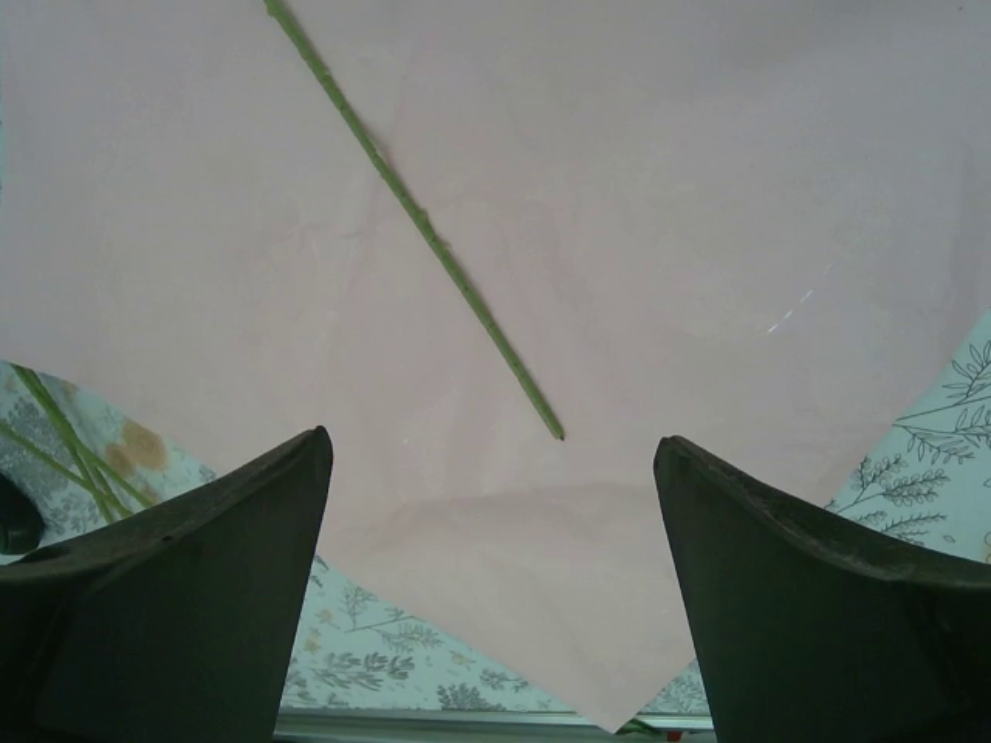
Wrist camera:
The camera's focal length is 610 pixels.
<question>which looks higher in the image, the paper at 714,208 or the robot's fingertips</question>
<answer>The paper at 714,208</answer>
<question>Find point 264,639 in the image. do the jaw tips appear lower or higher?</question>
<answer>Higher</answer>
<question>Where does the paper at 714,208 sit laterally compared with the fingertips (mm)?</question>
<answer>Right: 91 millimetres</answer>
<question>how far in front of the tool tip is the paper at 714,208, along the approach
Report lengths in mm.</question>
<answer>132 millimetres</answer>
